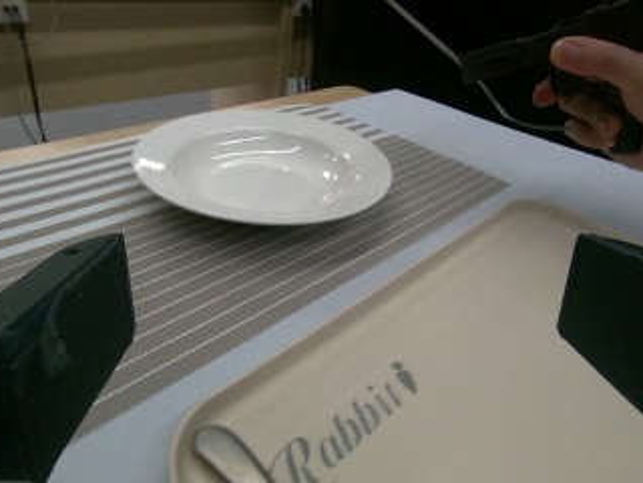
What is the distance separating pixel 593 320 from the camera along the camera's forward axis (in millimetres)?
91

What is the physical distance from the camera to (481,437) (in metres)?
0.21

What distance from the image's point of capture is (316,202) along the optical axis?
363 millimetres

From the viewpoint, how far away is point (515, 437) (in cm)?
21.6

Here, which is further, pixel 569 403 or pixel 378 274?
pixel 378 274

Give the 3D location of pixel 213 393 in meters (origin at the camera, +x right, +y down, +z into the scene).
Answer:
(-0.050, 0.070, 0.197)

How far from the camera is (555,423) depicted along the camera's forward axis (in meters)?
0.23

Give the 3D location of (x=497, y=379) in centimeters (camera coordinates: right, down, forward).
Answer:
(9.6, 7.6, 24.3)

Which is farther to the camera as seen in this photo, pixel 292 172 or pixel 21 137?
pixel 21 137

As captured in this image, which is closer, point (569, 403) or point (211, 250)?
point (569, 403)

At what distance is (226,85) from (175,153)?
5.180ft

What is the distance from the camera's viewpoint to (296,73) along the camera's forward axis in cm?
201.2

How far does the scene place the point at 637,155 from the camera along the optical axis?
35.0 cm

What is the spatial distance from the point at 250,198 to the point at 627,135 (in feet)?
0.98

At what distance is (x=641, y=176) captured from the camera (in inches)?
20.34

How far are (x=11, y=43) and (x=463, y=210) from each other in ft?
4.58

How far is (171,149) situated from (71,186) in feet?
0.29
